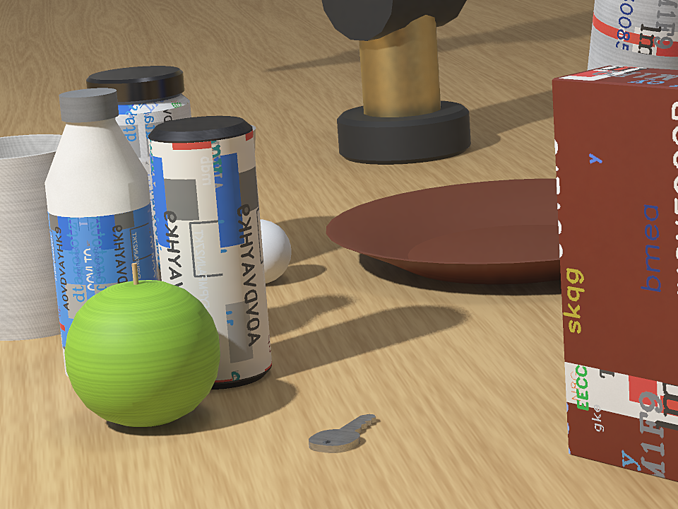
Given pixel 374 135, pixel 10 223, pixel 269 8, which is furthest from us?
pixel 269 8

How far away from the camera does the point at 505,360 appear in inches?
39.42

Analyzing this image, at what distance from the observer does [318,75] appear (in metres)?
2.06

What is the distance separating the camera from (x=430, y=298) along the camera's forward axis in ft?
3.72

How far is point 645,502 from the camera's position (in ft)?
2.60

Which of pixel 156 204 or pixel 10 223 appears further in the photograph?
pixel 10 223

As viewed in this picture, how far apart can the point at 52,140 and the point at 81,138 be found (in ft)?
0.53

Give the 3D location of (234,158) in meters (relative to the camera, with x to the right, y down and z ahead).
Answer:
(-0.052, -0.048, 0.962)

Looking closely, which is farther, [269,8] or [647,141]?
[269,8]

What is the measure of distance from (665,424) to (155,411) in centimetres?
24.6

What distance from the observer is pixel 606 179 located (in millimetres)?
806

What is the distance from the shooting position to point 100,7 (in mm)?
2941

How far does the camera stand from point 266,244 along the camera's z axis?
117.5cm

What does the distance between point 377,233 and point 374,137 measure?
302 mm

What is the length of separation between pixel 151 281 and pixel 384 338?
0.559 ft

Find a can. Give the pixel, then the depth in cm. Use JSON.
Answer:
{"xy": [215, 234], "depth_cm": 96.5}

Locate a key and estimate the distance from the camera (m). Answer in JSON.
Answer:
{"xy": [341, 436], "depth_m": 0.891}

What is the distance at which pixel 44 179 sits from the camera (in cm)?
109.3

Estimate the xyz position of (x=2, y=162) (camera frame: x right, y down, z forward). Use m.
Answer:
(-0.189, -0.051, 1.084)
